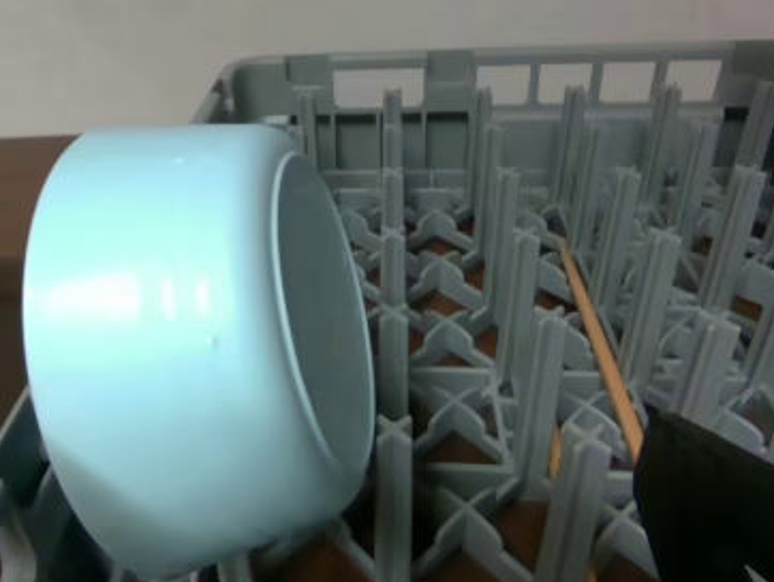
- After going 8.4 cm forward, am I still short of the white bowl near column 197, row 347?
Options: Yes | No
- No
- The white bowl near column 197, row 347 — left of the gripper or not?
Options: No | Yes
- Yes
